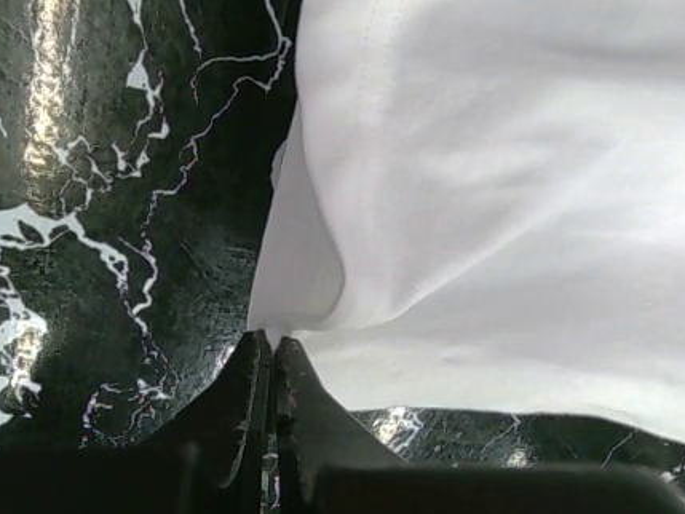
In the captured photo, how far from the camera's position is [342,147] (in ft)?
0.526

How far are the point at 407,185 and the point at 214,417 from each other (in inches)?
3.81

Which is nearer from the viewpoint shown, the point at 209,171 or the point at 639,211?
the point at 209,171

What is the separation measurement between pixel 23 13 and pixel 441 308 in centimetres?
13.6

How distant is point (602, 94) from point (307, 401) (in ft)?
0.374

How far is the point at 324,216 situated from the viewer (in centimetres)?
17.0

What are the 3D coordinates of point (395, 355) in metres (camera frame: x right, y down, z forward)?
(0.016, 0.031, 0.200)

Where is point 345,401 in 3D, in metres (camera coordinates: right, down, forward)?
(0.001, 0.049, 0.209)

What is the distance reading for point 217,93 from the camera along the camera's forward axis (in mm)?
147

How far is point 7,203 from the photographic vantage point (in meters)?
0.153

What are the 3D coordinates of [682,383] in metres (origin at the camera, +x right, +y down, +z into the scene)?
(0.117, 0.044, 0.225)

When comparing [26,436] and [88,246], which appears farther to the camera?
[26,436]

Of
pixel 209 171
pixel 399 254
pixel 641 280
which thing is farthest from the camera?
pixel 641 280

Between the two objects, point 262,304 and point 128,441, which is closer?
point 262,304

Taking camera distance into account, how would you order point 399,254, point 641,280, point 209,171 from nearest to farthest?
point 209,171 < point 399,254 < point 641,280

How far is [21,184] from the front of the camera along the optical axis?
151 millimetres

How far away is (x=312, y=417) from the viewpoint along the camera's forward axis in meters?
0.092

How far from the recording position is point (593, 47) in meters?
0.156

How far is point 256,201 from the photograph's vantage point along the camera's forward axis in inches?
6.48

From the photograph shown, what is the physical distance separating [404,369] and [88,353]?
10.0 cm

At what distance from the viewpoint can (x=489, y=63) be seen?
15.5 cm

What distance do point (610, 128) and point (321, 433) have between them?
4.83 inches
